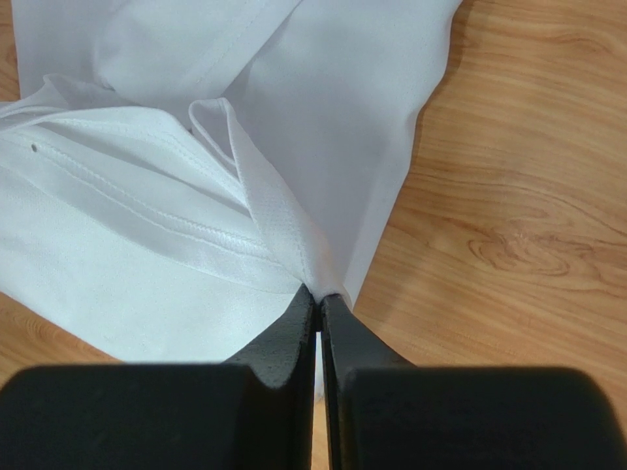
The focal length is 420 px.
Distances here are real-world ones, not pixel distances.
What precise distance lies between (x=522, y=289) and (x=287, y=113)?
0.466ft

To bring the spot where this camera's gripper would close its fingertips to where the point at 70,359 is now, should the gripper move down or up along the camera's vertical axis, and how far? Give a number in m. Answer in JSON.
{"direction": "down", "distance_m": 0.083}

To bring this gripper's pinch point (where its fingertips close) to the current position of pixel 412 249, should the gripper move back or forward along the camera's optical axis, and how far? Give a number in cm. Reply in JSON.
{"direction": "forward", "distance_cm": 6.4}

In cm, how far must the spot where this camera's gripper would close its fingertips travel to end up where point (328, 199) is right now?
6.5

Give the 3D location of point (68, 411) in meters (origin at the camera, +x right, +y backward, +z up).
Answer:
(-0.018, -0.032, -0.013)

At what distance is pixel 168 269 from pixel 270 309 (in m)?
0.06

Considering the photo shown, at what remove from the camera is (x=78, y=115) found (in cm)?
18.5

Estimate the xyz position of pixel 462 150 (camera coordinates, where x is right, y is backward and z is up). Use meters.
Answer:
(0.068, -0.189, 0.038)

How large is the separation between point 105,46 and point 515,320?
0.25 meters

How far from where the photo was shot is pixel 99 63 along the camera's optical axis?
0.21 meters

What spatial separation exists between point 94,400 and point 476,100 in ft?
0.61

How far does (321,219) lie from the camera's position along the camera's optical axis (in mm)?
207

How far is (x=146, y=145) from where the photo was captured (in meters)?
0.18

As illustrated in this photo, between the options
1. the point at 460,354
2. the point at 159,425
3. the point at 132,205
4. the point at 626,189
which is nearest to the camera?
the point at 159,425

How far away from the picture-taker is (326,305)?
0.374 feet

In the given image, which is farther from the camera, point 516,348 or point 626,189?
point 516,348

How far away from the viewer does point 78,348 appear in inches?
12.91

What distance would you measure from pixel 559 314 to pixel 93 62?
26.7cm

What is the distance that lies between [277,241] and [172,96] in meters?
0.10

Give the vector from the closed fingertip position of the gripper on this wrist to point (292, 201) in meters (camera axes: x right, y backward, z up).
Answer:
(-0.010, -0.006, 0.029)

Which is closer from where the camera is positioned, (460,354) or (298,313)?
(298,313)

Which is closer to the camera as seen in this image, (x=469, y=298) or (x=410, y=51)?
(x=410, y=51)

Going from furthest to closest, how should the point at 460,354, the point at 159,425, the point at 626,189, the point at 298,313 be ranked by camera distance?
the point at 460,354 → the point at 626,189 → the point at 298,313 → the point at 159,425

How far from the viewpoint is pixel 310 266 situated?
5.66 inches

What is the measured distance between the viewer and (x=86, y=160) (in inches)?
7.78

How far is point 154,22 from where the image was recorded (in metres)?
0.20

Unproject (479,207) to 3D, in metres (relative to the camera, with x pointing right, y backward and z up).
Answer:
(0.078, -0.195, 0.013)
